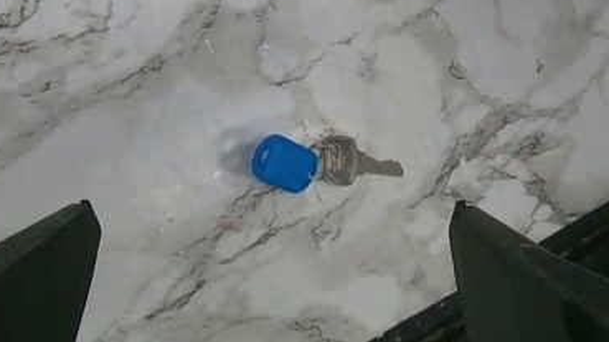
**Question:** Looking at the image, how far left or right of the fingertips is the small pale metal key at (x=345, y=161), in centimetres? Digits only. Count right as positive.
**Answer:** 3.0

**Question:** What is the depth gap between the gripper fingertips and the blue key at (x=283, y=164), along the approach direction only, in centimetres? Digits only.
**Answer:** 9.7

**Question:** In the direction the gripper is pointing, how far off is the small pale metal key at (x=345, y=161), in centimetres? Digits only.
**Answer:** 12.0

